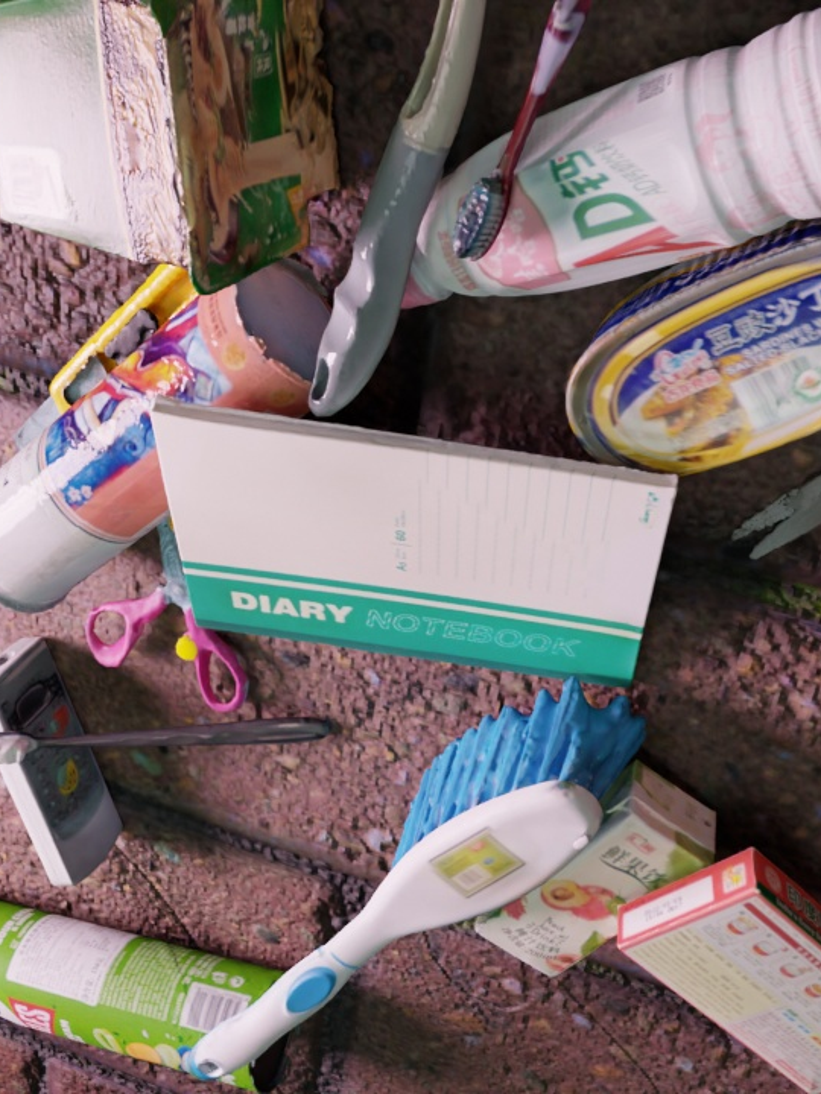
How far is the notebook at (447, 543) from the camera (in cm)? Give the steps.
Edges: (168, 509), (657, 576)
True span across the line of sight ≈ 21.2 cm
Span in pixels = √((657 - 168)² + (576 - 509)²) = 494 px
Focal length ≈ 1400 px
Depth = focal length · true span / span in pixels = 1400 · 21.2 / 494 = 60.1 cm
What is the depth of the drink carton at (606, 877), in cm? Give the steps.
Edges: (521, 961), (688, 794)
True span across the line of sight ≈ 11.5 cm
Span in pixels = √((688 - 521)² + (961 - 794)²) = 236 px
Depth = focal length · true span / span in pixels = 1400 · 11.5 / 236 = 68.2 cm
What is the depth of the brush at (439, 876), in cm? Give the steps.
Edges: (196, 1076), (627, 700)
True span across the line of sight ≈ 28.4 cm
Span in pixels = √((627 - 196)² + (1076 - 700)²) = 572 px
Depth = focal length · true span / span in pixels = 1400 · 28.4 / 572 = 69.5 cm
